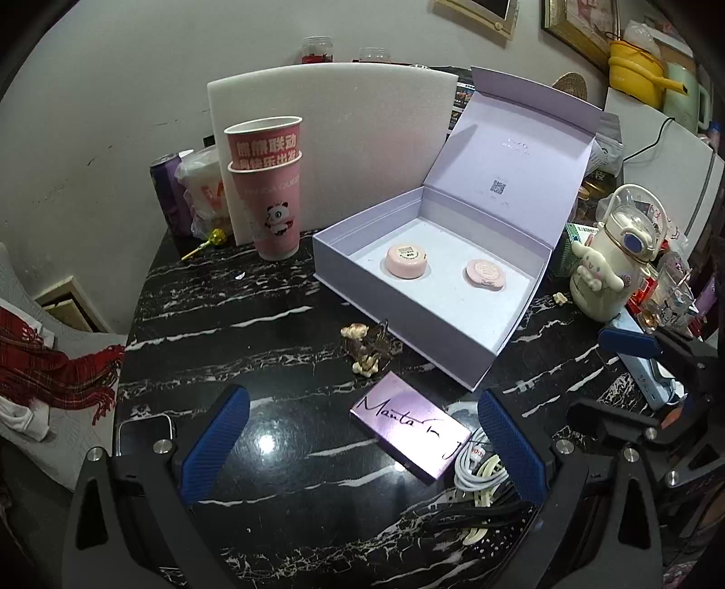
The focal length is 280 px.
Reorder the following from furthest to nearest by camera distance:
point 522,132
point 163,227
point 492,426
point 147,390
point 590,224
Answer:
point 163,227 → point 590,224 → point 522,132 → point 147,390 → point 492,426

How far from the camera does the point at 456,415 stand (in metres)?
0.221

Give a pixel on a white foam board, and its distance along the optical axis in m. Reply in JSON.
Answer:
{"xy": [353, 136], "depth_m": 0.323}

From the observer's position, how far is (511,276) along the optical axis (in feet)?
1.137

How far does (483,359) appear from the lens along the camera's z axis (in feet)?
0.682

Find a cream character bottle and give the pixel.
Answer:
[611,254]

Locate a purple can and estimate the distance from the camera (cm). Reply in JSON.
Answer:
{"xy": [166, 195], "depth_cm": 33.4}

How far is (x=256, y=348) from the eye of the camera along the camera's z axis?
264 millimetres

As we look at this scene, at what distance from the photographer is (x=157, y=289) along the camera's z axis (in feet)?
1.038

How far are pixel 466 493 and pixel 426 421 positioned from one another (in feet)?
0.238

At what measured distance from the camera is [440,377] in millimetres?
248

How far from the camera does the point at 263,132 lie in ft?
0.729

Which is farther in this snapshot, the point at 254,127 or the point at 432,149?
the point at 432,149

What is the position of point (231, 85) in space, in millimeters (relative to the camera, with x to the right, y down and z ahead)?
(-156, -266, 227)

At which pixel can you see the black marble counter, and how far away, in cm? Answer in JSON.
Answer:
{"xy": [253, 326], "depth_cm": 28.2}

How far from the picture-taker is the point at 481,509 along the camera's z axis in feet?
0.478

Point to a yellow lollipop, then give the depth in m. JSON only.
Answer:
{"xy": [205, 243], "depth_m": 0.363}

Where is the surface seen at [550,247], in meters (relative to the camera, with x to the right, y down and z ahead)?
(0.256, -0.080, 0.307)

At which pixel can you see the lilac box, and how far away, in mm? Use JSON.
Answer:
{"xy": [344, 267], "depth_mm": 282}

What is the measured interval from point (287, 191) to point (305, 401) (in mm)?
224

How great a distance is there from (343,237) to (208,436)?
290 millimetres

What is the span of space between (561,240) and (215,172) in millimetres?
502

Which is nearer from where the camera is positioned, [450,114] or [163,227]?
[450,114]
